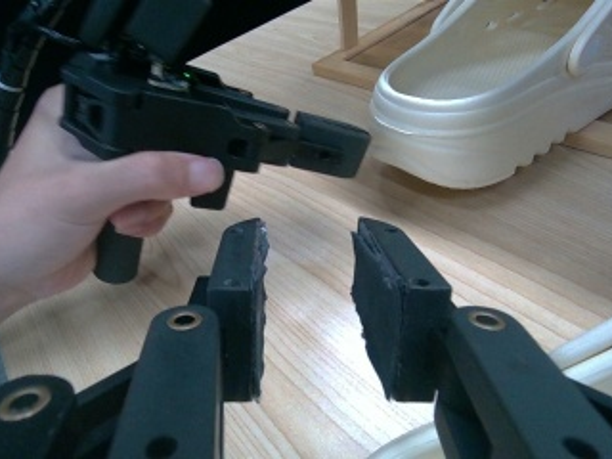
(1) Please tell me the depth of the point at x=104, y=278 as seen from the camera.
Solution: 20.5 centimetres
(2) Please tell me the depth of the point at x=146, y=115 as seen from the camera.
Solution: 14.9 centimetres
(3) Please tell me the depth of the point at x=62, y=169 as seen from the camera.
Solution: 15.7 centimetres
